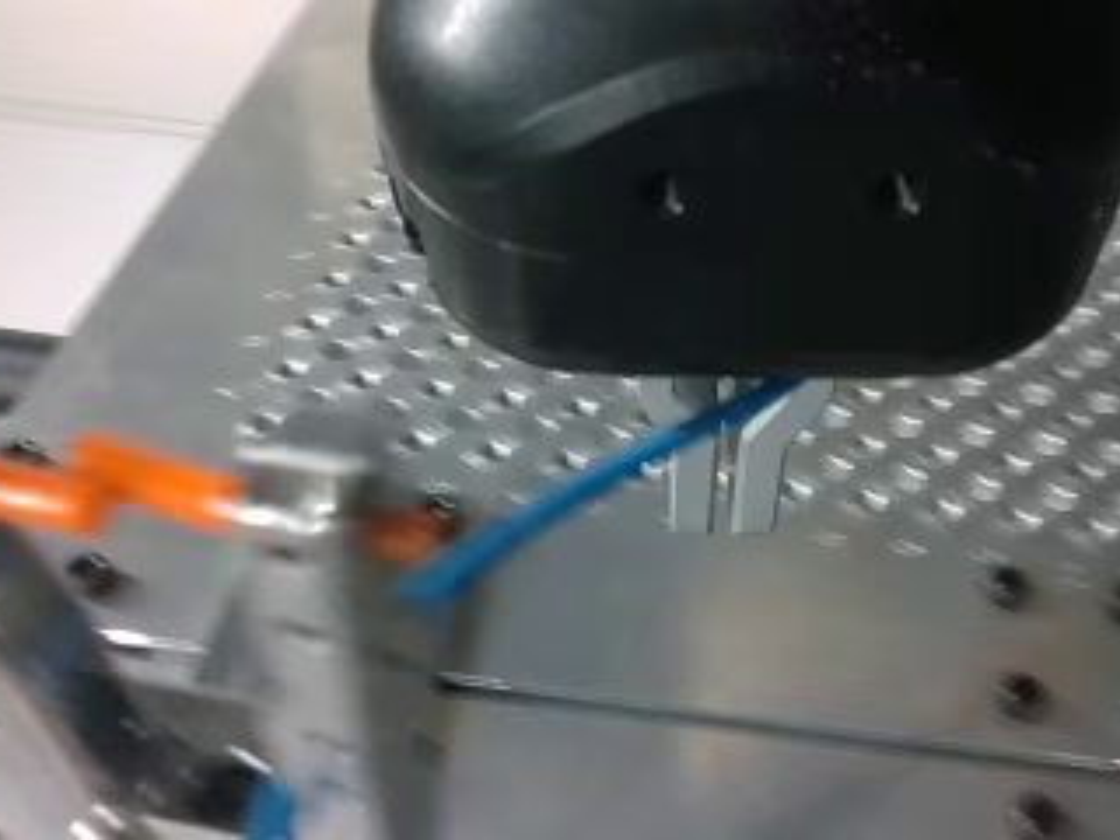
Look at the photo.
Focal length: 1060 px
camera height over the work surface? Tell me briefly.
It's 213 mm up.

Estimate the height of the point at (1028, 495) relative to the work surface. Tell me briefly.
Its height is 0 mm.

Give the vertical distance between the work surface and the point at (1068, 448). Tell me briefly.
Its height is 0 mm.

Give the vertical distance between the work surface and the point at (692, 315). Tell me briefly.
It's 152 mm up.

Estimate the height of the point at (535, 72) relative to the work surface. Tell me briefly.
It's 172 mm up.

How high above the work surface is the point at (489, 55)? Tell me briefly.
Its height is 172 mm.

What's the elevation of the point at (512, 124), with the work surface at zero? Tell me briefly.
Its height is 168 mm.

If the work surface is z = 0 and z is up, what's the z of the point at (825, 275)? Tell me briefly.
It's 157 mm up.

